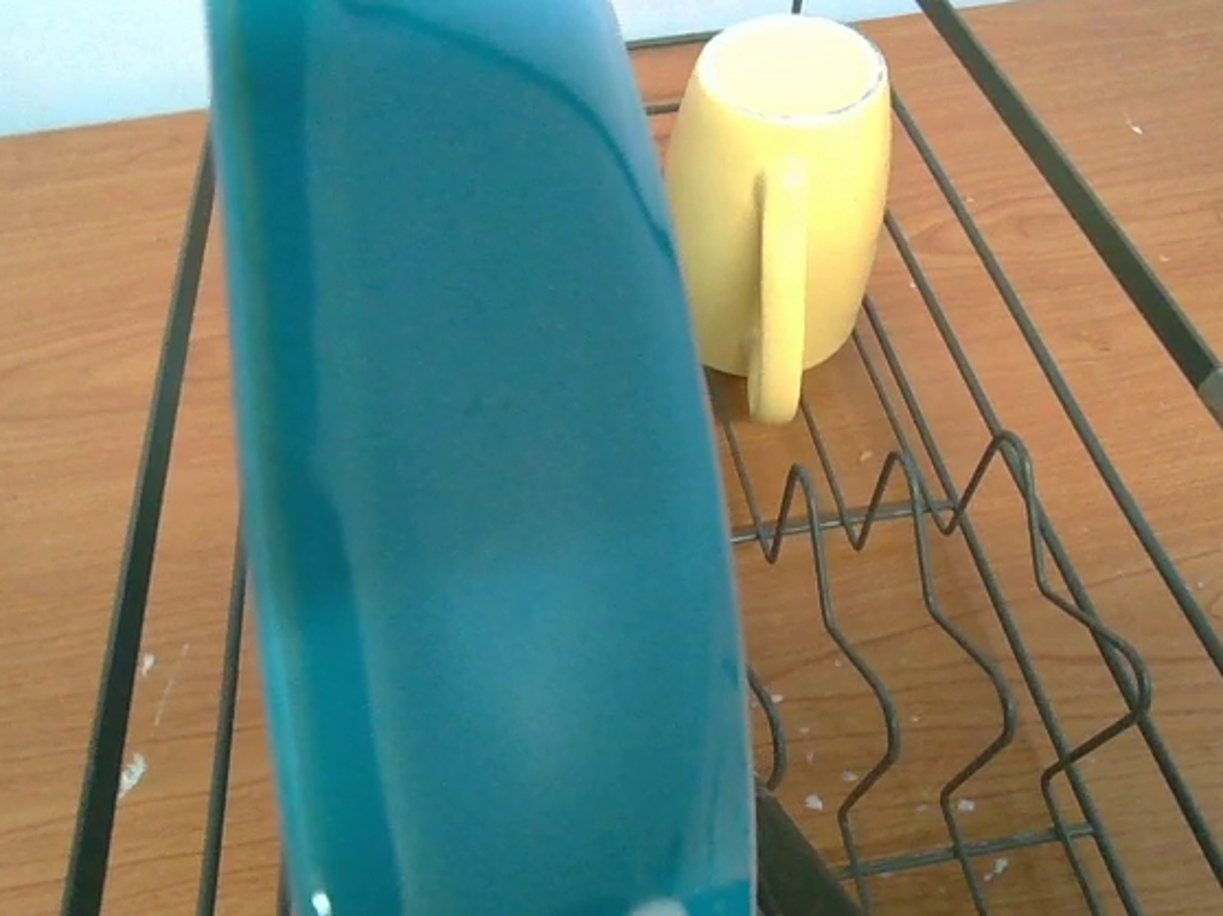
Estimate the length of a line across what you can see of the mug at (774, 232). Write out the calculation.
Real size ≈ 12.9 cm
Endpoints: (765, 422), (785, 17)
Size in the image = √((785 − 765)² + (422 − 17)²) = 405 px
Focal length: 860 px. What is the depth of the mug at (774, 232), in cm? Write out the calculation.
Distance = focal length × real size ÷ size in the image = 860 × 12.9 ÷ 405 = 27.4 cm
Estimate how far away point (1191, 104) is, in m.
0.440
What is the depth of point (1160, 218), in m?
0.394
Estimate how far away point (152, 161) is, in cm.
45.8
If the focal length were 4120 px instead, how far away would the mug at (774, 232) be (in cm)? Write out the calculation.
Distance = focal length × real size ÷ size in the image = 4120 × 12.9 ÷ 405 = 131.2 cm
